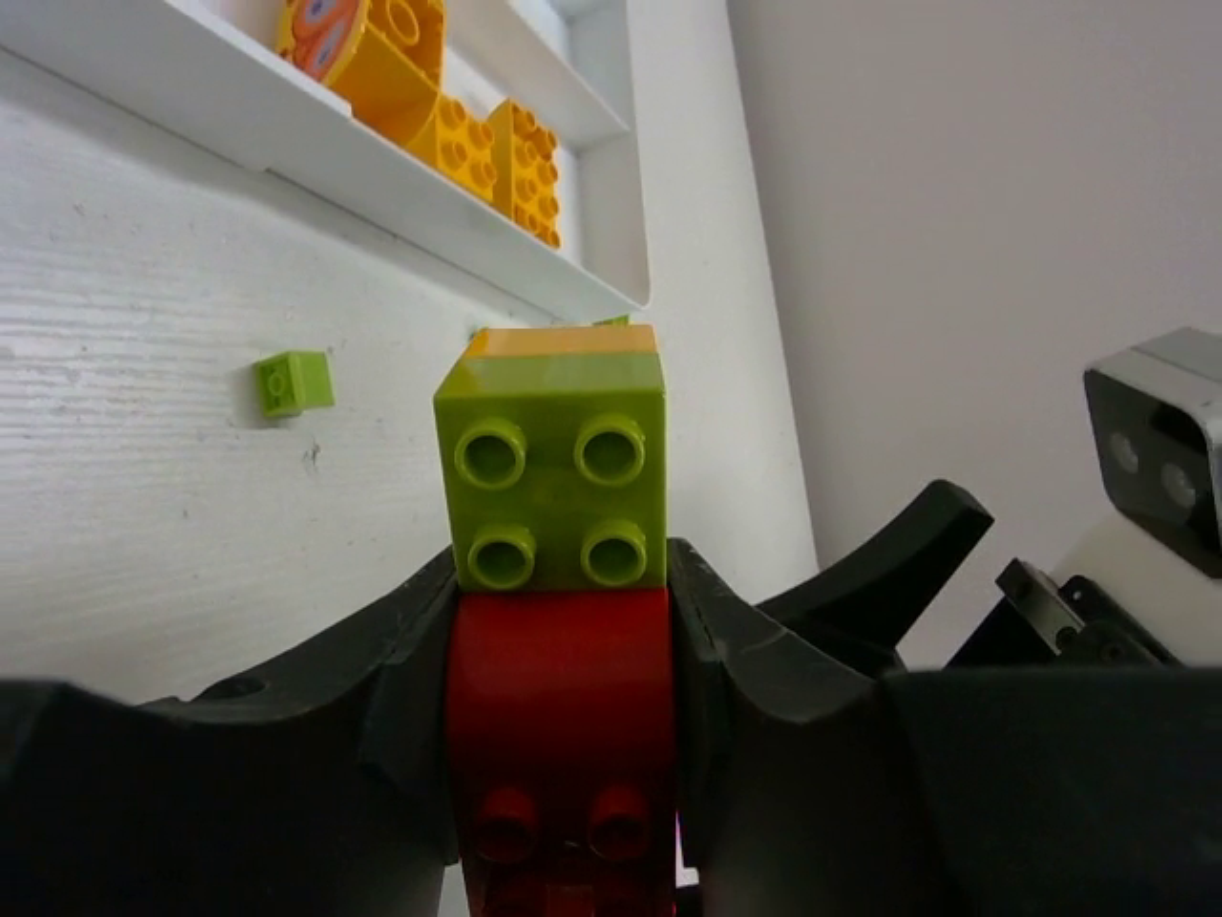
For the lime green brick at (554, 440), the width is 3.2 centimetres.
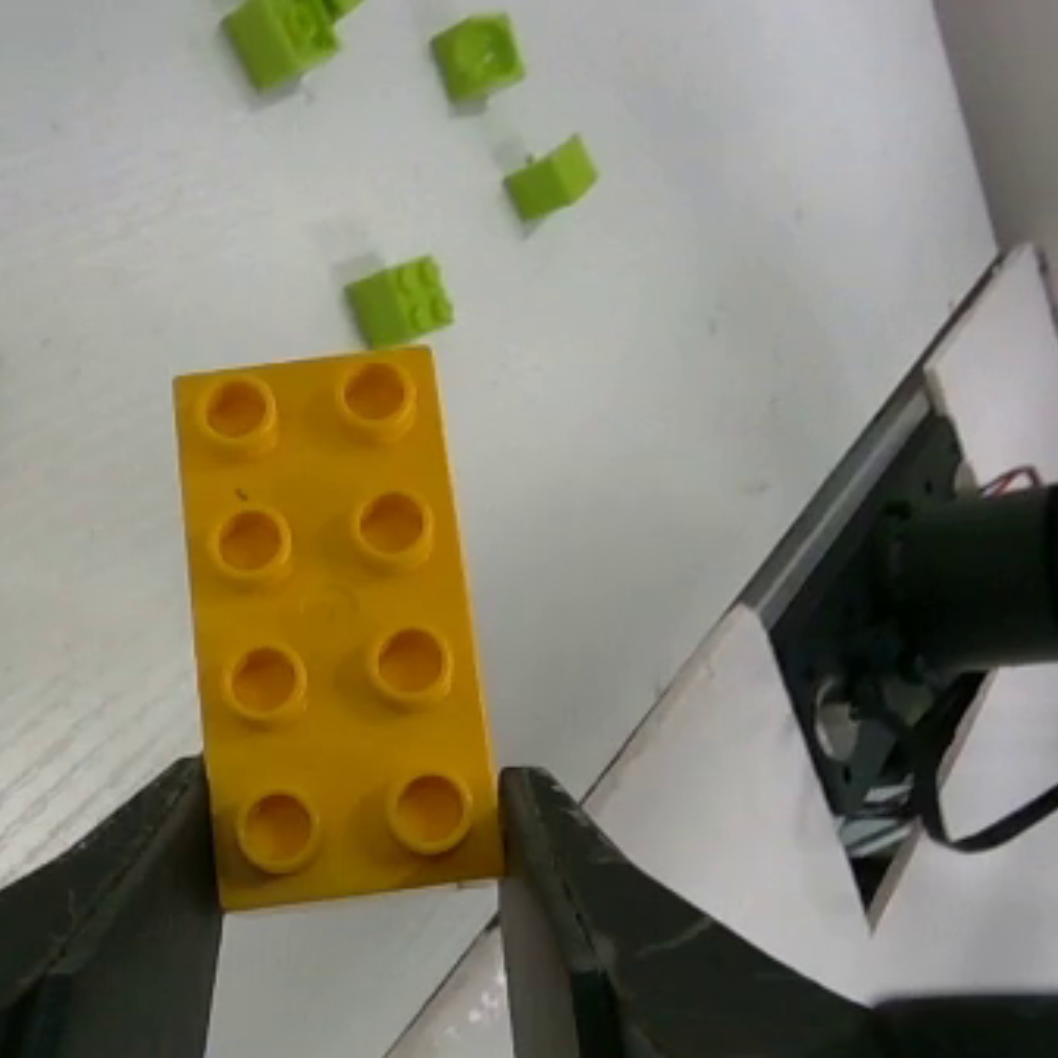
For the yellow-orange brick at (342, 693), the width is 3.0 centimetres.
